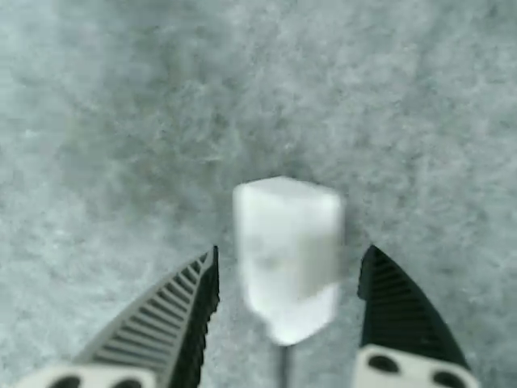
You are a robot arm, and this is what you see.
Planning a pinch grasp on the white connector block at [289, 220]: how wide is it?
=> around 36 mm
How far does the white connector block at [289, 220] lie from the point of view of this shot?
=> around 120 mm
